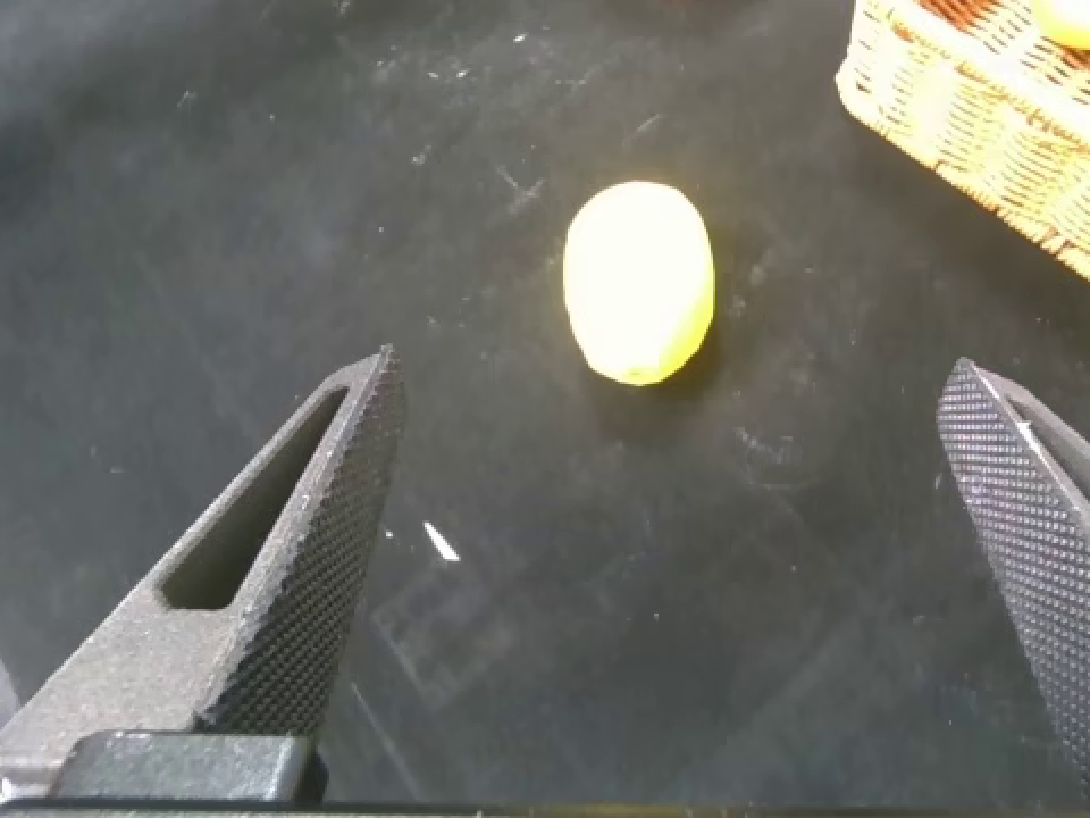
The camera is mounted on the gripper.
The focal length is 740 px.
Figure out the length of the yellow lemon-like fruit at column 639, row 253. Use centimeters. 8.3
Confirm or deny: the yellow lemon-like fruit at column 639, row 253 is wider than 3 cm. yes
